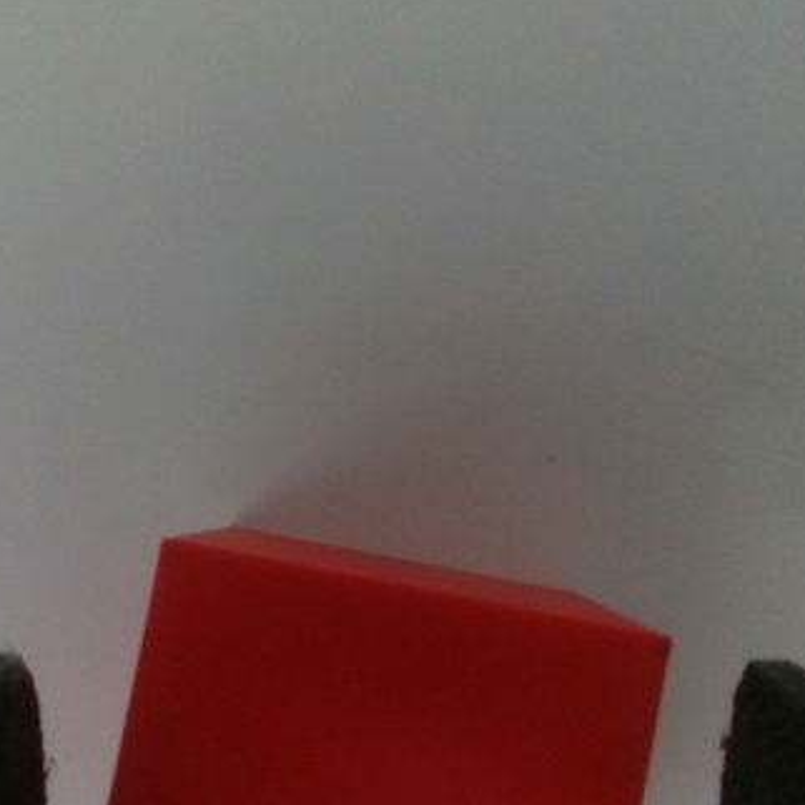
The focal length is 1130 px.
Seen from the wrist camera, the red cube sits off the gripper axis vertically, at 0.01m up.
